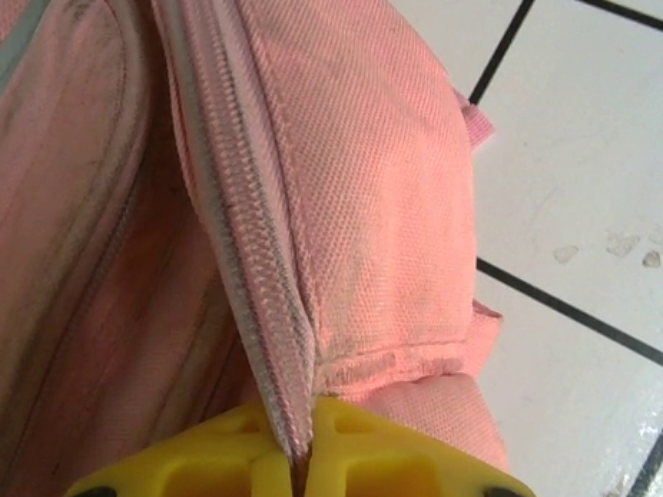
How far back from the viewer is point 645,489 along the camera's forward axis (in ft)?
0.602

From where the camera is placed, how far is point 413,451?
0.075 m

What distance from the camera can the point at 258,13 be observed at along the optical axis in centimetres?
8.9

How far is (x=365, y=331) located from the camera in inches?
3.68

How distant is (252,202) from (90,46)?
77mm

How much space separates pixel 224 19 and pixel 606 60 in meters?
0.159

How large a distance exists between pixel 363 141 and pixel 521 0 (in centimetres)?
14.7

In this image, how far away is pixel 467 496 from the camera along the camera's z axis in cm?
6.6

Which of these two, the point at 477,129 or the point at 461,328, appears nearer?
the point at 461,328

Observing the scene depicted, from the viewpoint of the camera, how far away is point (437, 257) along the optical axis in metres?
0.114

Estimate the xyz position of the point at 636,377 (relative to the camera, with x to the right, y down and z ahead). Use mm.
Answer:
(95, 40, 187)

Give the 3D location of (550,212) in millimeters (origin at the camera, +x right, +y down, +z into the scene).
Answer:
(73, -12, 195)

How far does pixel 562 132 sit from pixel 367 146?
0.426 ft

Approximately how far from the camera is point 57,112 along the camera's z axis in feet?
0.413

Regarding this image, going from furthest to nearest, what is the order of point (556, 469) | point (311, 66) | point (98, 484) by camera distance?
point (556, 469), point (311, 66), point (98, 484)

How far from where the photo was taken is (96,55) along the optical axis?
4.94 inches

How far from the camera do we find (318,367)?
0.084 metres

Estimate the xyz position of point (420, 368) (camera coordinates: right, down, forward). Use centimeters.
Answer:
(1.7, 2.3, 11.3)

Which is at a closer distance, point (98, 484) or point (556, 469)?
point (98, 484)

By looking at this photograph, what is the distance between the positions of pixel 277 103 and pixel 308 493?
0.176ft

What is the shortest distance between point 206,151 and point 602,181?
0.510 ft

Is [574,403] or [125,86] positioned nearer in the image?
[125,86]

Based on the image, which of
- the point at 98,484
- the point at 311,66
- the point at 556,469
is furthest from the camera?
the point at 556,469
